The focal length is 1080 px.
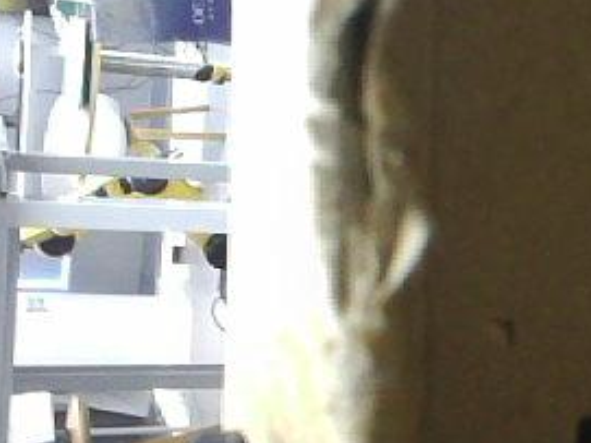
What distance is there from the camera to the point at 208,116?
3714 millimetres

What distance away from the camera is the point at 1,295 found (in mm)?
1692

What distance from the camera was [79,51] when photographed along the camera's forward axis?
2.723 metres

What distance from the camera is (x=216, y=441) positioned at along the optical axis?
113 mm

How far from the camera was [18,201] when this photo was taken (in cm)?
167.0
